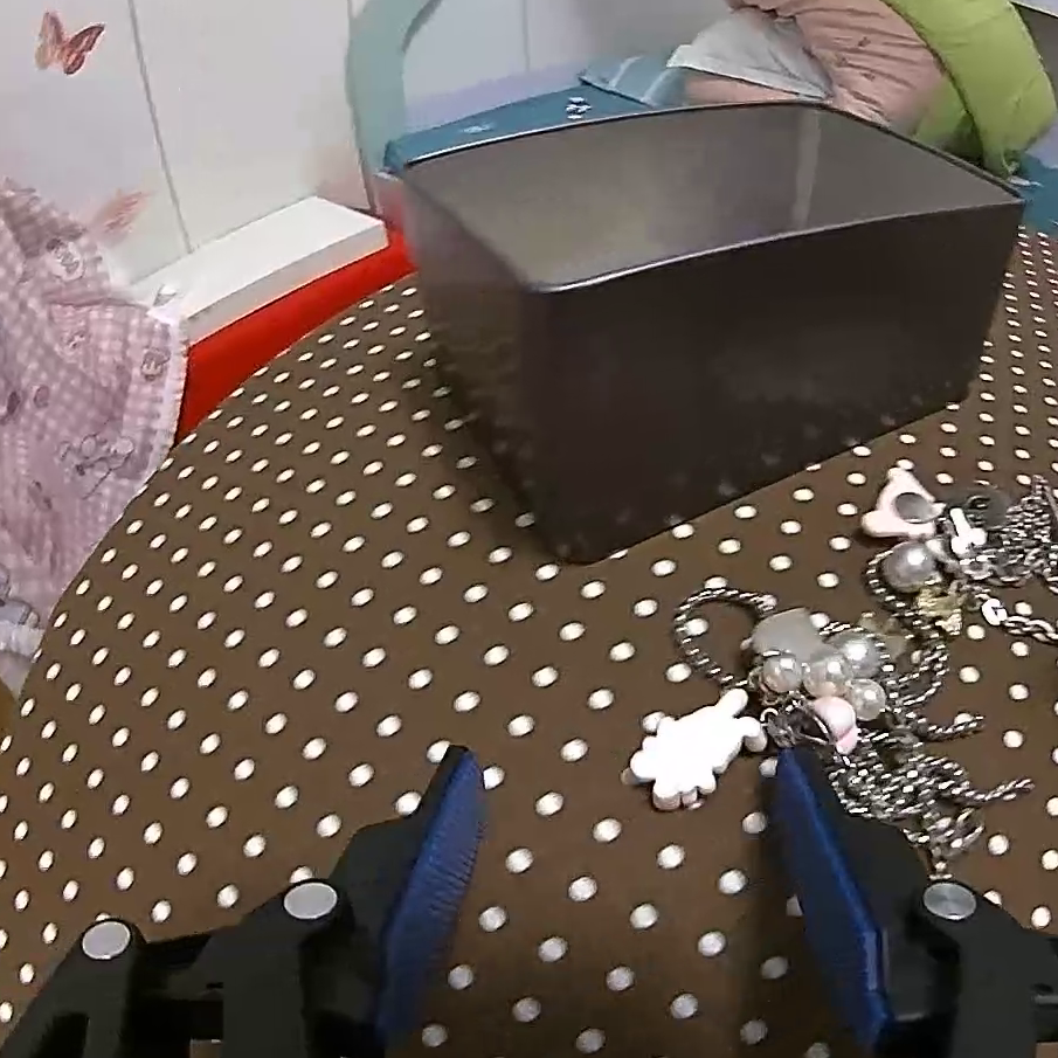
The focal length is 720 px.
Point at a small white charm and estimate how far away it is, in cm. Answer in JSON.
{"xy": [689, 751], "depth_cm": 12.5}
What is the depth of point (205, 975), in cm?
6.0
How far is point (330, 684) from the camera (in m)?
0.141
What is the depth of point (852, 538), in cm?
16.4
